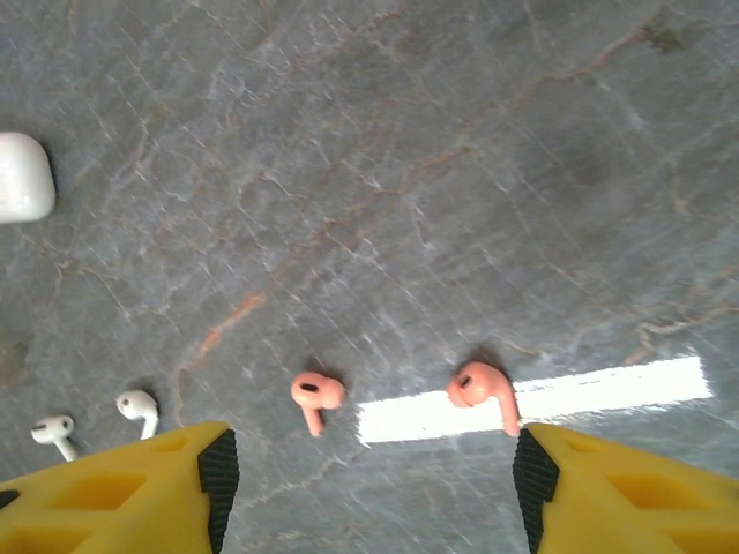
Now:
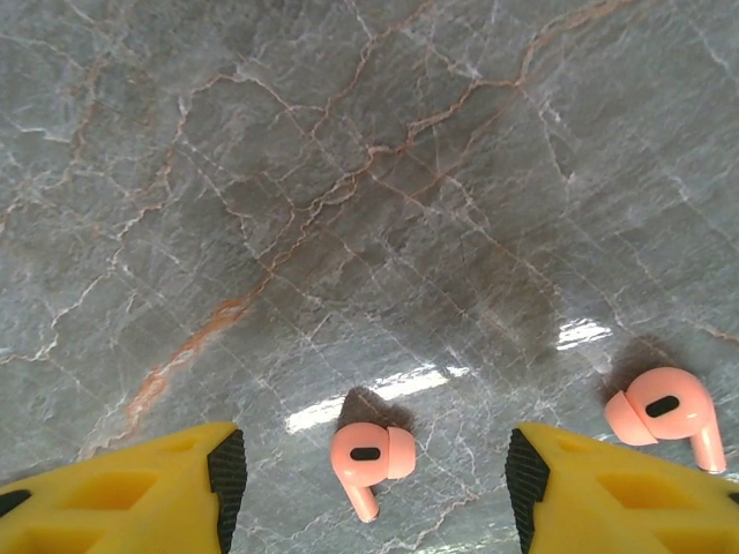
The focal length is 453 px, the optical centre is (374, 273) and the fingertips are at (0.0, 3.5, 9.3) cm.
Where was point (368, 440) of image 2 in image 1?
[313, 381]
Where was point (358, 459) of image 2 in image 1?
[304, 390]
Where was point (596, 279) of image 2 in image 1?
[445, 305]
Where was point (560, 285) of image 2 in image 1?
[425, 306]
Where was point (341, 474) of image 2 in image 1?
[296, 399]
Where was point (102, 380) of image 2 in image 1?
[188, 329]
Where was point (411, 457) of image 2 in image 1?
[338, 396]
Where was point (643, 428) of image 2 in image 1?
[460, 397]
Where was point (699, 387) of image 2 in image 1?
[500, 377]
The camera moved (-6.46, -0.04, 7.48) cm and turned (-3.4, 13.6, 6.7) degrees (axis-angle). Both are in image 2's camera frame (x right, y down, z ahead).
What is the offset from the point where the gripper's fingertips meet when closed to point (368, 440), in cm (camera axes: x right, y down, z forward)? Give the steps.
In image 1: (313, 381)
Lens distortion: small
With the camera's turn undone = (313, 381) rotated by (3.4, -13.6, -6.7) degrees = (212, 372)
Parallax in x = 212 − 368 = -156 px
Pixels from centre = 212 − 374 = -162 px
Depth = (focal length × move right − pixels from centre × move ahead) ÷ parallax = (453 × (-6.46) − (-162) × 7.48) ÷ (-156) = (-2926.38 − (-1211.76)) ÷ (-156) = -1714.62 ÷ (-156) = 11.0 cm
Right of the camera = (x − centre x) × depth ÷ focal length = (368 − 374) × 11.0 ÷ 453 = -0.1 cm
Down from the camera = (y − centre y) × depth ÷ focal length = (440 − 273) × 11.0 ÷ 453 = 4.1 cm
From the fingertips = (right, down, depth) − fingertips = (-0.1, 4.1, 11.0) − (0.0, 3.5, 9.3) = (-0.1, 0.6, 1.7) cm
Is that point where the fingertips would close? maybe
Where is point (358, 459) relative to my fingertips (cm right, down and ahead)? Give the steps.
In image 1: (304, 390)
Lens distortion: small
With the camera's turn undone = (304, 390) rotated by (3.4, -13.6, -6.7) degrees = (203, 382)
Parallax in x = 203 − 358 = -155 px
Pixels from centre = 203 − 374 = -171 px
Depth = (focal length × move right − pixels from centre × move ahead) ÷ parallax = (453 × (-6.46) − (-171) × 7.48) ÷ (-155) = (-2926.38 − (-1279.08)) ÷ (-155) = -1647.3 ÷ (-155) = 10.6 cm
Right of the camera = (x − centre x) × depth ÷ focal length = (358 − 374) × 10.6 ÷ 453 = -0.4 cm
Down from the camera = (y − centre y) × depth ÷ focal length = (459 − 273) × 10.6 ÷ 453 = 4.4 cm
From the fingertips = (right, down, depth) − fingertips = (-0.4, 4.4, 10.6) − (0.0, 3.5, 9.3) = (-0.4, 0.9, 1.3) cm
Is that point where the fingertips would close? maybe
